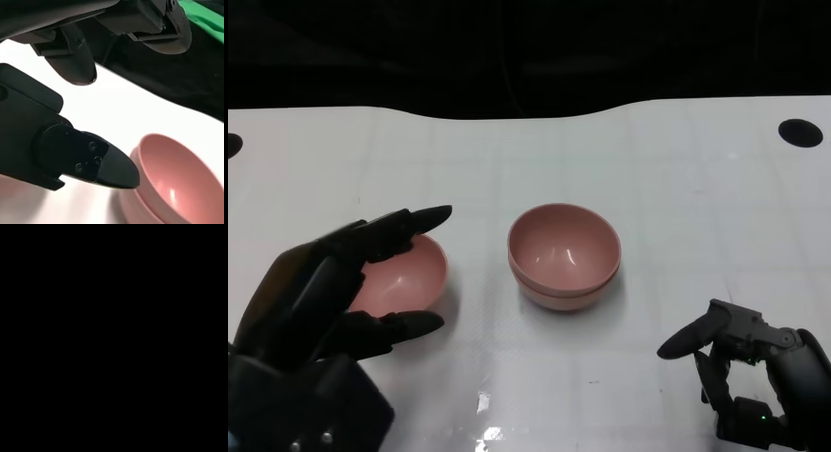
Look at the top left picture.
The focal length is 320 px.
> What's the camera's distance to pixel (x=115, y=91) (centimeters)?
53.8
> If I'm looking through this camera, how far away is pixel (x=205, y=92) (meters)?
0.941
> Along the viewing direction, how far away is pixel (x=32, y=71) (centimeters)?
45.2
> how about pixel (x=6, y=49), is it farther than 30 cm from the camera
Yes.
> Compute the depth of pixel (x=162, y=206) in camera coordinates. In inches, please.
11.2
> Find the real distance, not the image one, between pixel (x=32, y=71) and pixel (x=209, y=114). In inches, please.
26.2
